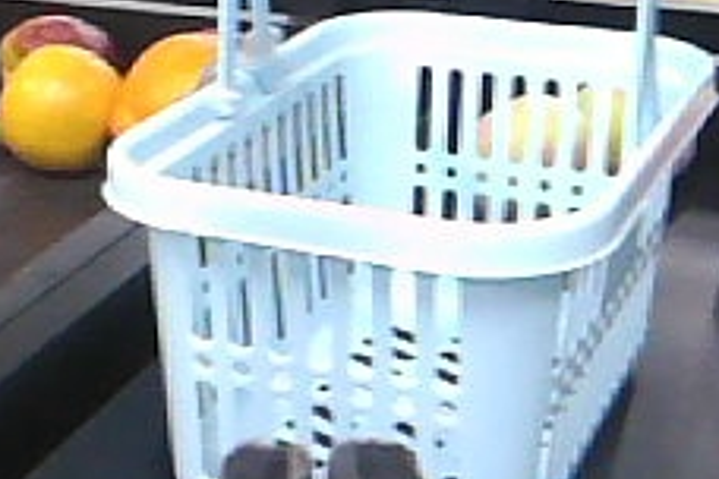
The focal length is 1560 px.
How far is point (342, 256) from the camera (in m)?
0.529
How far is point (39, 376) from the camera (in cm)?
62.9
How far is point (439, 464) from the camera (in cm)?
56.4
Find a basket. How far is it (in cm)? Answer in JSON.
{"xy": [402, 256], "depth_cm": 51.8}
